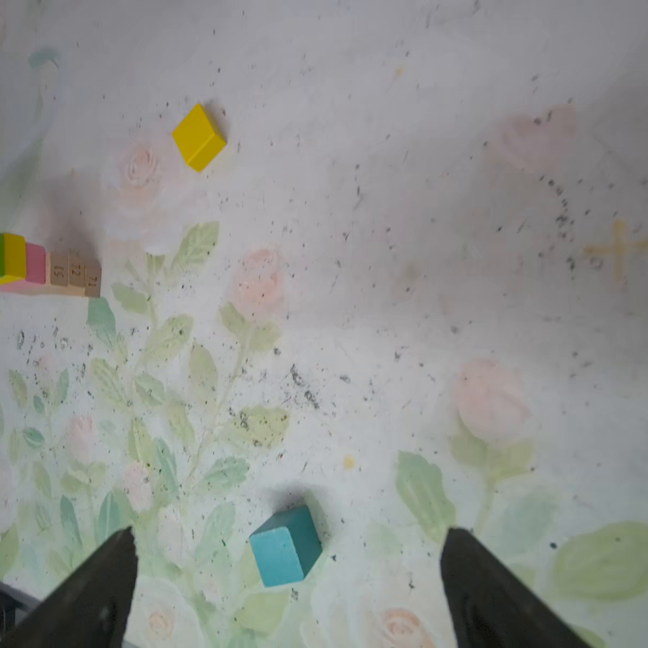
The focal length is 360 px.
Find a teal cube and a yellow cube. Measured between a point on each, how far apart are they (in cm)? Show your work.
Teal cube: at (287, 543), depth ≈ 21.4 cm
Yellow cube: at (200, 142), depth ≈ 26.1 cm
Gap across the image ≈ 25.3 cm
Depth gap = 26.1 − 21.4 = 4.7 cm
Distance = √(gap across the image² + depth gap²) = √(25.3² + 4.7²) = 25.7 cm
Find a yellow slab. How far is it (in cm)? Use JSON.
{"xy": [13, 241], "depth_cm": 26.6}
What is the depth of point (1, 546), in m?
0.391
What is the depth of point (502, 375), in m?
0.194
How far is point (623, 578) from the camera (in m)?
0.172
